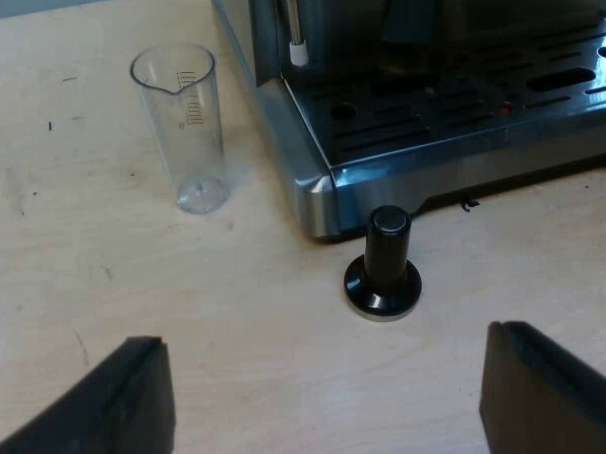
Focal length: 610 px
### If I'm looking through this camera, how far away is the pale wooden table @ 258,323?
approx. 38.7 centimetres

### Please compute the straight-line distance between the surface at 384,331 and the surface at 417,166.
approx. 11.1 centimetres

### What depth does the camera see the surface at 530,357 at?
approx. 9.8 centimetres

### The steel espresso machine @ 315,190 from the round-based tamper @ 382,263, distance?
approx. 6.8 centimetres

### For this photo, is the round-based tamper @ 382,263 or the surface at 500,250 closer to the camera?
the round-based tamper @ 382,263

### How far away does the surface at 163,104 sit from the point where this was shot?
approx. 37.3 centimetres

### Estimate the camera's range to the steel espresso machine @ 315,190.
approx. 39.5 centimetres

